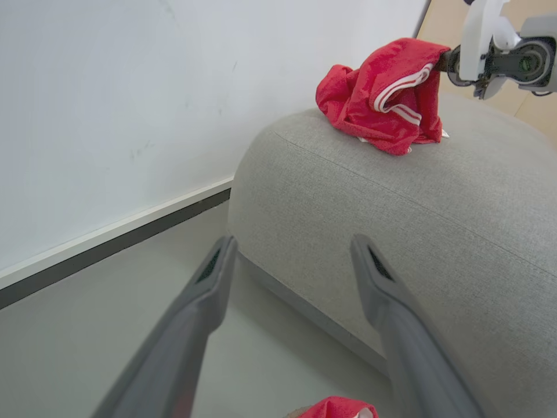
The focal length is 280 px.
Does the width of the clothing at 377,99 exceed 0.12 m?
yes
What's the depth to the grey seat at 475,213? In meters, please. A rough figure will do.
0.32 m
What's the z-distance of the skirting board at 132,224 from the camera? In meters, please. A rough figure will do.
0.56 m
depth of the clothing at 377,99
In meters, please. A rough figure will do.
0.33 m
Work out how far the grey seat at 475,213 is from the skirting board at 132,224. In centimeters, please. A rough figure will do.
58 cm
